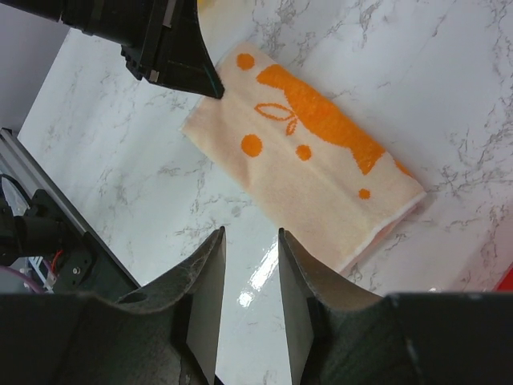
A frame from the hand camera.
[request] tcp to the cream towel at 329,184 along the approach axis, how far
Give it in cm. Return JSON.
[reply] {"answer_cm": 12.7}
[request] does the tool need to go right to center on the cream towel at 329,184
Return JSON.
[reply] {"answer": true}
